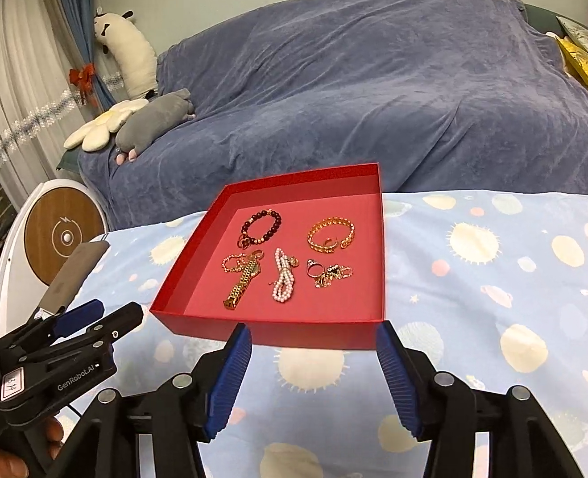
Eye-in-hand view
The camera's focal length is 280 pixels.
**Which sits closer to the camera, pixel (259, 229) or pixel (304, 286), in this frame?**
Pixel (304, 286)

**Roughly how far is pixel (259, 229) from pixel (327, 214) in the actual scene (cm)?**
Around 10.0 centimeters

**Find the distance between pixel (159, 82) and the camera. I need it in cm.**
Around 134.4 centimeters

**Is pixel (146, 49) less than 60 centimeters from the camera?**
Nope

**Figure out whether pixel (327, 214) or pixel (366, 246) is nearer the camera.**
Pixel (366, 246)

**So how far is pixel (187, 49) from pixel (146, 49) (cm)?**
Around 40.9 centimeters

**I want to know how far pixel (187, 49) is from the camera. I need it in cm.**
Around 120.8 centimeters

